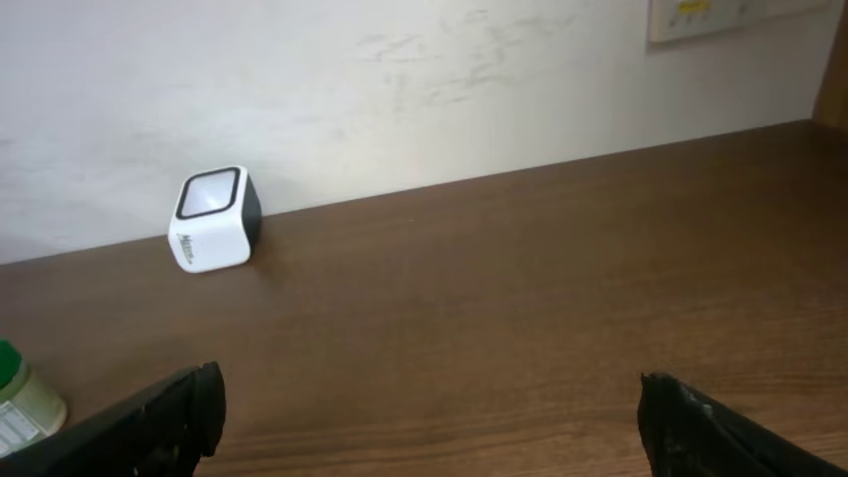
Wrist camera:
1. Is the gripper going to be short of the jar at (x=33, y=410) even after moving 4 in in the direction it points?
Yes.
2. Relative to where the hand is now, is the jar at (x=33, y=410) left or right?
Left.
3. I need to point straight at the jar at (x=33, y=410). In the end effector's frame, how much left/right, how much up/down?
Left by 11.1 in / down by 6.8 in.
